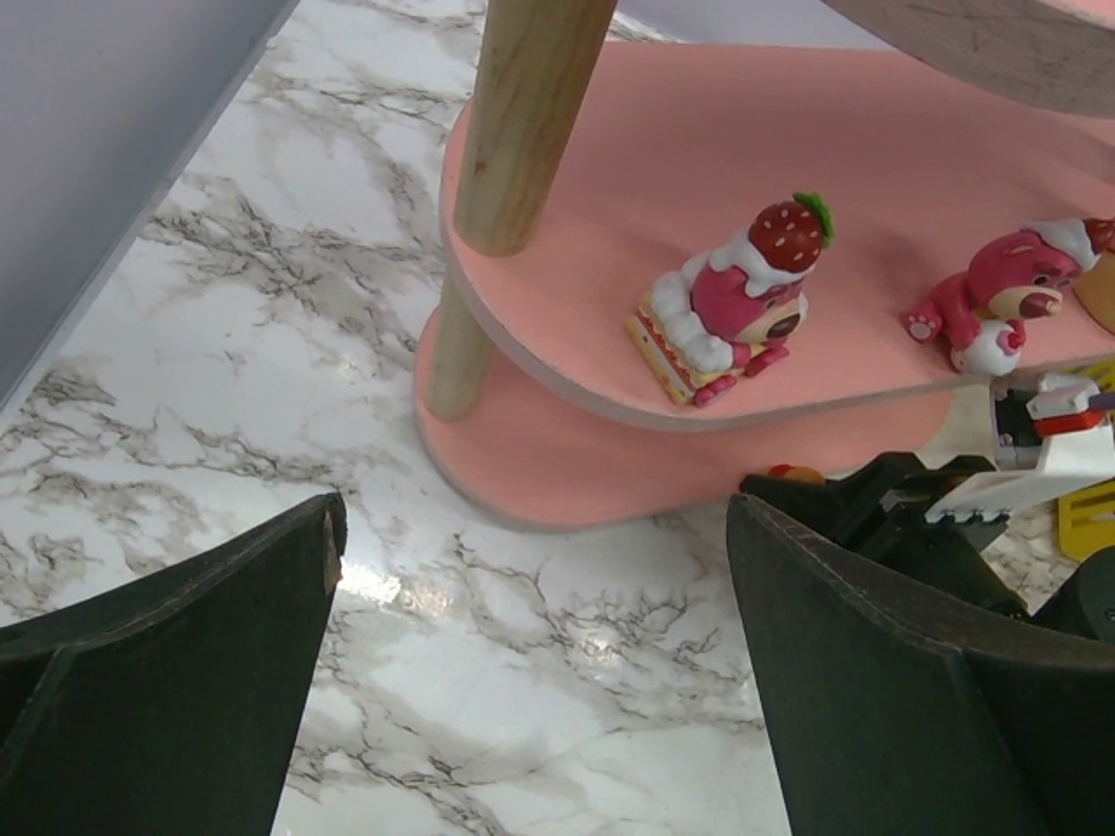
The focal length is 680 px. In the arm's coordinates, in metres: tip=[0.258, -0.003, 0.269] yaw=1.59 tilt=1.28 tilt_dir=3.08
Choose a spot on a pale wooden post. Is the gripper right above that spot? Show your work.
Pale wooden post: at (540, 51)
Spot straight below the gripper: (434, 630)
Gap right in the image: about -0.006 m, ignoring height (the point only appears right of the landing spot because of the viewpoint)
Gap up in the image: about 0.109 m
Image right, in the arm's axes = (cos(yaw), sin(yaw)) = (cos(1.59), sin(1.59)) = (-0.019, 1.000)
Image up, in the arm's axes = (-sin(yaw), cos(yaw)) = (-1.000, -0.019)
Move = gap right * image right + gap up * image up = -0.006 * (-0.019, 1.000) + 0.109 * (-1.000, -0.019) = (-0.109, -0.008) m
New position = tip + move = (0.258, -0.003) + (-0.109, -0.008) = (0.149, -0.011) m
Distance to move = sqrt((-0.109)^2 + (-0.008)^2) = 0.109 m
Lined up (within 0.02 m)? 0.109 >= 0.02, so no
